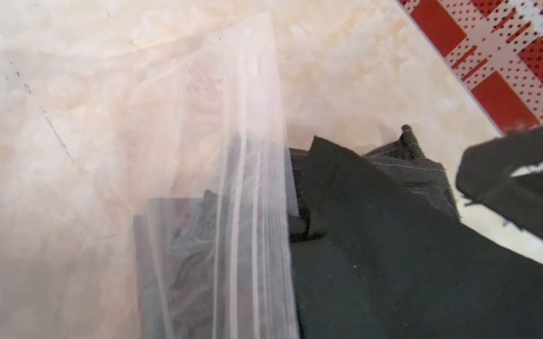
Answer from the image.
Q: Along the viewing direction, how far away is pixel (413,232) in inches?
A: About 8.0 inches.
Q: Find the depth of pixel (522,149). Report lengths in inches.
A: Pixel (522,149) sits about 4.8 inches away.
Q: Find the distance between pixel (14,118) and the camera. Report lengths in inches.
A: Maybe 7.2 inches.
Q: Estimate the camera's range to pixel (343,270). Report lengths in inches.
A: The depth is 6.8 inches.
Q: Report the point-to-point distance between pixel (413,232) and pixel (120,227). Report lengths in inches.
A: About 6.7 inches apart.
